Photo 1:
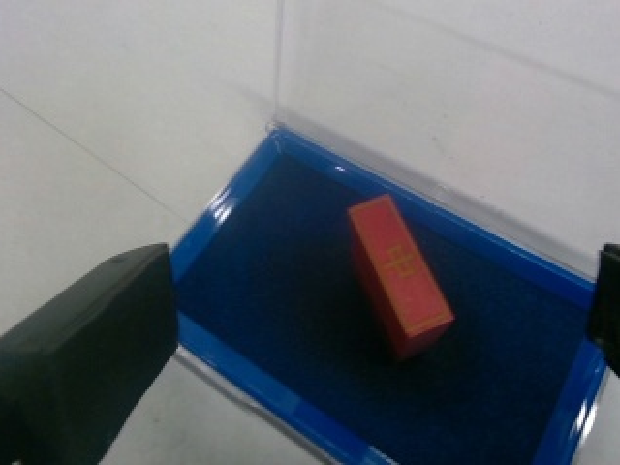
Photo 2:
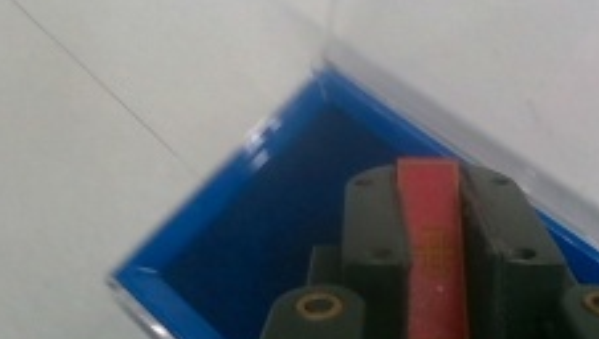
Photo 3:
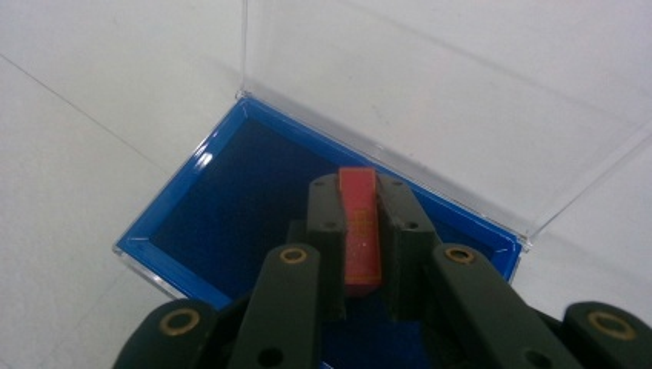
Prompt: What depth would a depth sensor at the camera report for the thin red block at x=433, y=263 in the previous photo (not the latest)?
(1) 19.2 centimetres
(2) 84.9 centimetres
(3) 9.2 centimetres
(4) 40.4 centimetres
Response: (3) 9.2 centimetres

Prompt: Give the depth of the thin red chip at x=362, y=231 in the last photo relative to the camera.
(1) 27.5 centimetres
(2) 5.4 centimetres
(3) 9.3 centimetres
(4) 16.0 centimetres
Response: (3) 9.3 centimetres

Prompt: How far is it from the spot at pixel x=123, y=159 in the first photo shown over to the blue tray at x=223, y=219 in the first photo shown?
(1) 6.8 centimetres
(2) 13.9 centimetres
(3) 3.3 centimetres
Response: (1) 6.8 centimetres

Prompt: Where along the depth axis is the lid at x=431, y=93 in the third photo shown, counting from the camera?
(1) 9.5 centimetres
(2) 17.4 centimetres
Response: (2) 17.4 centimetres

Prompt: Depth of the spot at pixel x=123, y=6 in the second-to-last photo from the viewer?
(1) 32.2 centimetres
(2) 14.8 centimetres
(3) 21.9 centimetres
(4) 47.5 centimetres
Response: (3) 21.9 centimetres

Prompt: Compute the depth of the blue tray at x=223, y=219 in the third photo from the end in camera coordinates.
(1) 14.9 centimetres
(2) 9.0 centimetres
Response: (1) 14.9 centimetres

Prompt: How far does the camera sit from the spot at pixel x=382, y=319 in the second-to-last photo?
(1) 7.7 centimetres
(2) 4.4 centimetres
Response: (1) 7.7 centimetres

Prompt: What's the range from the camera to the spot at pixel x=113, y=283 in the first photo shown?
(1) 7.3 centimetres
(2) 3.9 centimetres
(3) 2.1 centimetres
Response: (1) 7.3 centimetres

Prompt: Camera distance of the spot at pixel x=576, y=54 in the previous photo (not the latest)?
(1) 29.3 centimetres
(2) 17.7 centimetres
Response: (2) 17.7 centimetres

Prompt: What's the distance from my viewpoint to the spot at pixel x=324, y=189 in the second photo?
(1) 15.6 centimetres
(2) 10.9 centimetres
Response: (1) 15.6 centimetres

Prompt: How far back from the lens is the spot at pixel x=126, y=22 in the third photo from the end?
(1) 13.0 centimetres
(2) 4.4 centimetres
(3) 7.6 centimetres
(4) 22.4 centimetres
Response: (4) 22.4 centimetres

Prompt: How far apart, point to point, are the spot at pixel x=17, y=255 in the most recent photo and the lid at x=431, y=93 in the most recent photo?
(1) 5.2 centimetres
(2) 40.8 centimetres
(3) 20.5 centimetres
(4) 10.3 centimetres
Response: (3) 20.5 centimetres

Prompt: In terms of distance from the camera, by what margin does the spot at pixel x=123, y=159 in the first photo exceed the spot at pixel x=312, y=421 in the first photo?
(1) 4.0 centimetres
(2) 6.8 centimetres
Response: (2) 6.8 centimetres

